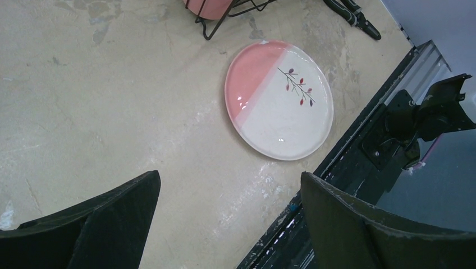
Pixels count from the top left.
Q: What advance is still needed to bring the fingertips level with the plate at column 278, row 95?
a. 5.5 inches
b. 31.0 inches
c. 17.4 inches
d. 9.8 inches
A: d
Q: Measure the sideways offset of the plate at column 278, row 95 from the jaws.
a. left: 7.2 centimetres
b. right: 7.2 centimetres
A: b
